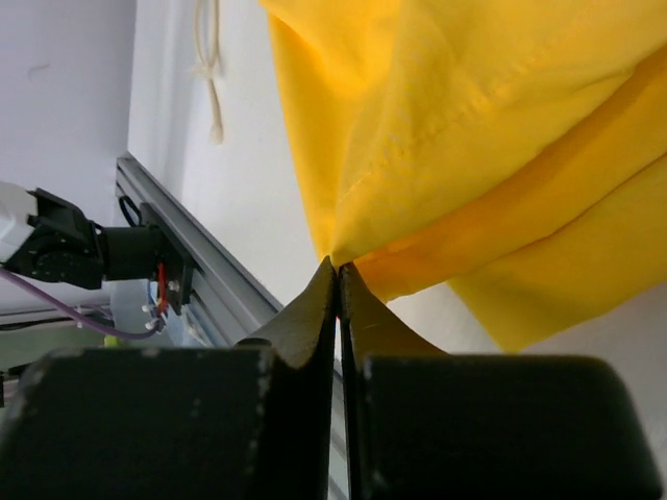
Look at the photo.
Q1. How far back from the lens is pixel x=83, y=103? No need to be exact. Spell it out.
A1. six hundred thirty-eight millimetres

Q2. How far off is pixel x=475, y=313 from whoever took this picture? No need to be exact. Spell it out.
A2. one hundred sixty-nine millimetres

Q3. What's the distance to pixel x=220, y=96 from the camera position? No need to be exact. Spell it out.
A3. three hundred seventy-five millimetres

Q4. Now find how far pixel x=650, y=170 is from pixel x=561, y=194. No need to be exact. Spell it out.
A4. twenty-seven millimetres

